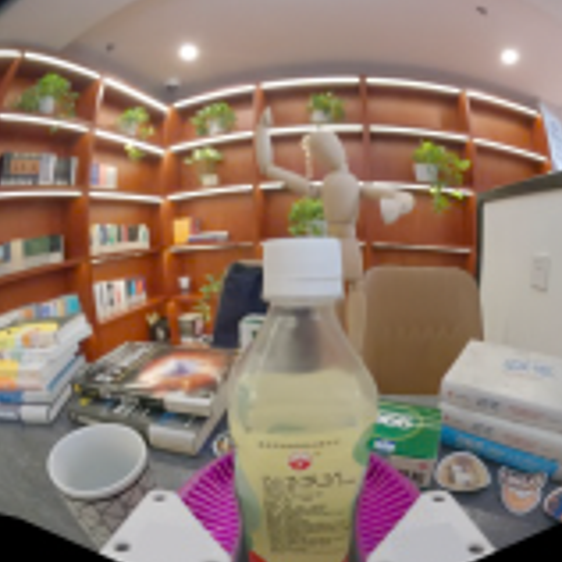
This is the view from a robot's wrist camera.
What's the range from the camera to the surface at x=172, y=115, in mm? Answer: The surface at x=172, y=115 sits about 2344 millimetres away.
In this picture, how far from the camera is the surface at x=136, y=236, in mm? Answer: I'd estimate 2271 millimetres.
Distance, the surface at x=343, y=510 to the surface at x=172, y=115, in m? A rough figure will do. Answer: Looks like 2.92 metres.
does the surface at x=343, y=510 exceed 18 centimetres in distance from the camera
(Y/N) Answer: N.
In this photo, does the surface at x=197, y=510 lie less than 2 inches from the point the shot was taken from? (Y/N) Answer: N.
